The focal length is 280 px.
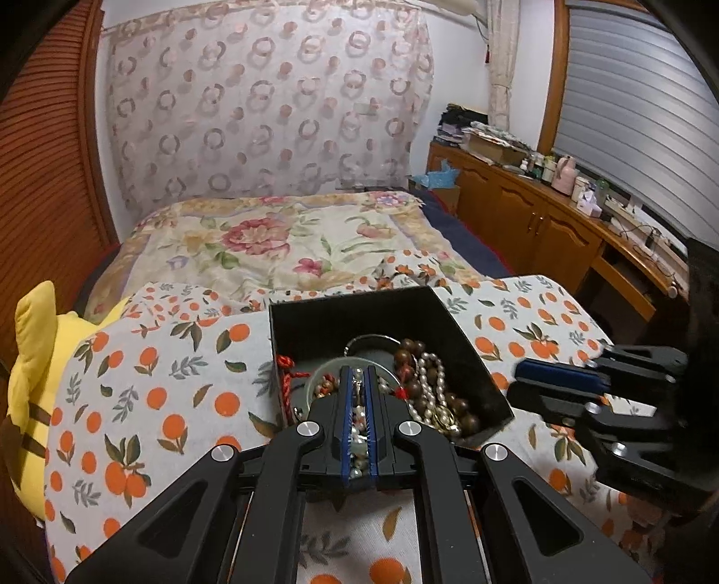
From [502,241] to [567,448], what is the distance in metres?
1.549

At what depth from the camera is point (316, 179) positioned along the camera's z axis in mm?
1848

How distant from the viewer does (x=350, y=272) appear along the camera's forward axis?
0.793 m

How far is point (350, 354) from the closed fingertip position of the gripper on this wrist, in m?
0.095

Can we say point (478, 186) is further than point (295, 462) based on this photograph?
Yes

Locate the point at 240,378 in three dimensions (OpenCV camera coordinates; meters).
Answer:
(-0.095, 0.059, 0.203)

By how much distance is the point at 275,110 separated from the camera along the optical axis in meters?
1.415

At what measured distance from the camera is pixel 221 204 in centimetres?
108.9

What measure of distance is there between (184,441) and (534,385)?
0.747 feet

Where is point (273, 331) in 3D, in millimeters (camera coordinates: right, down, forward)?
(-54, 16, 169)

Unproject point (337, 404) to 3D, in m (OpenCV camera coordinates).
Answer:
(-0.008, 0.036, 0.095)

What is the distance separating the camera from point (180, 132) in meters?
1.251

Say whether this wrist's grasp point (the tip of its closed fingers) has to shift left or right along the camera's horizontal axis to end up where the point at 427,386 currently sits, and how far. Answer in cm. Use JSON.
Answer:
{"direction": "right", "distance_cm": 5.1}

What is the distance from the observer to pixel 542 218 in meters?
1.163

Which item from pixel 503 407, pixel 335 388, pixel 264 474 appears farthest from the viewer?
pixel 335 388

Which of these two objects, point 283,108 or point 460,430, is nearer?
point 460,430

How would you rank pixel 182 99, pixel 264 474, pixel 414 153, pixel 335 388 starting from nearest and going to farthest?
pixel 264 474
pixel 335 388
pixel 182 99
pixel 414 153

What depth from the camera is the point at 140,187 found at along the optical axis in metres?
1.348

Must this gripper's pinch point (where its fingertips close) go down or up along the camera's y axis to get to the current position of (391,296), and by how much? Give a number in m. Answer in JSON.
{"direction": "up", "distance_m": 0.042}

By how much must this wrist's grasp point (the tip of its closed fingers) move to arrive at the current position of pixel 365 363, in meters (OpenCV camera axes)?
(0.005, 0.006, 0.066)

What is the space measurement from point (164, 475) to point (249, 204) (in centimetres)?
120.5

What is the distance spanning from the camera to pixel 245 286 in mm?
677

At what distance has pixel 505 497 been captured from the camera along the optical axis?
0.151 ft

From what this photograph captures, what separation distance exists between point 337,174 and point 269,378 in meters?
1.953

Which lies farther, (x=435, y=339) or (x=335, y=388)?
(x=435, y=339)

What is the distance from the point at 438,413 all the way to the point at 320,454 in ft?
0.380

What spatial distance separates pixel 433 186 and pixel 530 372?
1.792 metres
